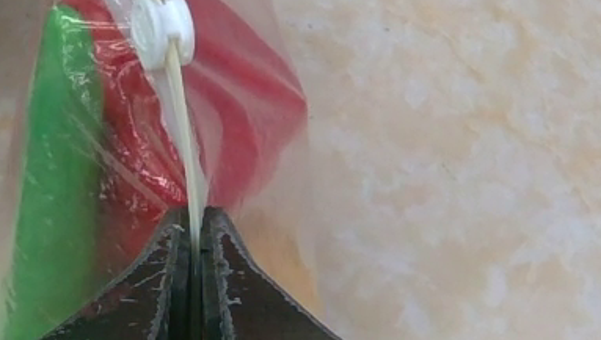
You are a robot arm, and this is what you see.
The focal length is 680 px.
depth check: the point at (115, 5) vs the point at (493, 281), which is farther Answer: the point at (493, 281)
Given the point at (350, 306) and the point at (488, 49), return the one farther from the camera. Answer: the point at (488, 49)
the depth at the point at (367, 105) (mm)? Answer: 440 mm
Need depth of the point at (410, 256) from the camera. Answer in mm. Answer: 413 mm
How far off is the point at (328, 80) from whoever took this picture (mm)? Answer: 438 mm
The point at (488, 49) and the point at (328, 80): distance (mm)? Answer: 124 mm
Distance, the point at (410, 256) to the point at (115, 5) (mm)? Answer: 303 mm
